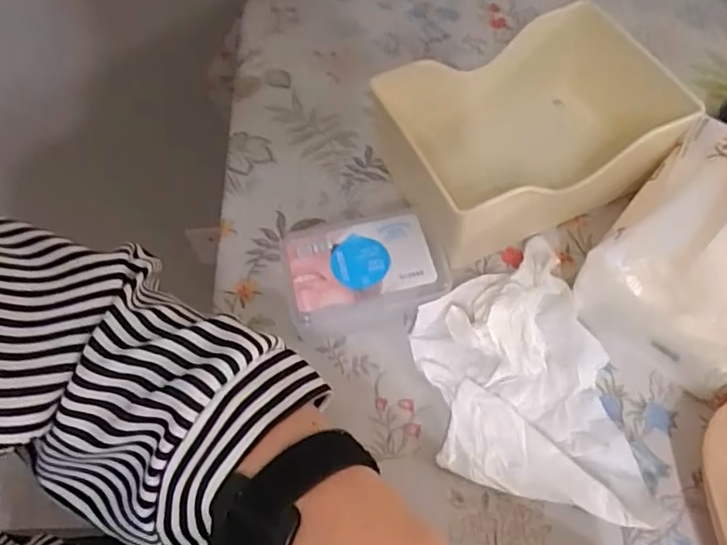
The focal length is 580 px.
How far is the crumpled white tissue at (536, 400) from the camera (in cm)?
30.9
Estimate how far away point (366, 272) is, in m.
0.324
